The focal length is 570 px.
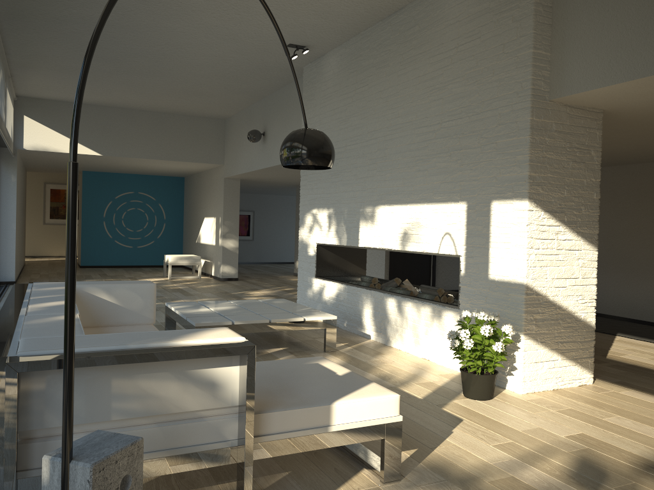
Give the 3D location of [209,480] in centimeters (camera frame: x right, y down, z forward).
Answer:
(-49, 101, 235)

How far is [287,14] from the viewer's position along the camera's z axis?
17.4ft

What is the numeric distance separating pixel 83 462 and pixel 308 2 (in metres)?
4.49

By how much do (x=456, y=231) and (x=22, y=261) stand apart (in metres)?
10.8

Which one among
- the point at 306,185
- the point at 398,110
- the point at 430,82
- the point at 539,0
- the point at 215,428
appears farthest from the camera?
the point at 306,185

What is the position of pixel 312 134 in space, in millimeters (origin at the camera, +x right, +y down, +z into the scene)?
(-71, -505, 2780)

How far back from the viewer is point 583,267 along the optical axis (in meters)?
3.97

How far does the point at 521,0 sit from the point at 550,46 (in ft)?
1.21

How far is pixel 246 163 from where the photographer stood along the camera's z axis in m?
9.47

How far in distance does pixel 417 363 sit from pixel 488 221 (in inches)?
51.2

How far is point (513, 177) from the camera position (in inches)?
151

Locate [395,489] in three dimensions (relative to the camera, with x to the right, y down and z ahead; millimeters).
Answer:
(279, 1031, 2321)

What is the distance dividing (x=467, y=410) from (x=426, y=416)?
294mm

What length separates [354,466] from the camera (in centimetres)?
253

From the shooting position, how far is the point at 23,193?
12.1 m

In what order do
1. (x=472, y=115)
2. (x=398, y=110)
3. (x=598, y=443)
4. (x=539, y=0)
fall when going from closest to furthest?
(x=598, y=443)
(x=539, y=0)
(x=472, y=115)
(x=398, y=110)

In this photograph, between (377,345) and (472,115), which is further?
(377,345)

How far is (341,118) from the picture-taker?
20.0 ft

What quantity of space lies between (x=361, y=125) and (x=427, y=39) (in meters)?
1.22

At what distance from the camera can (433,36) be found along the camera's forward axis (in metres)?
4.64

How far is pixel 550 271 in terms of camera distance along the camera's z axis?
3813mm

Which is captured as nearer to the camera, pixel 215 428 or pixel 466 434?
pixel 215 428

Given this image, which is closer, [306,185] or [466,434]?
[466,434]
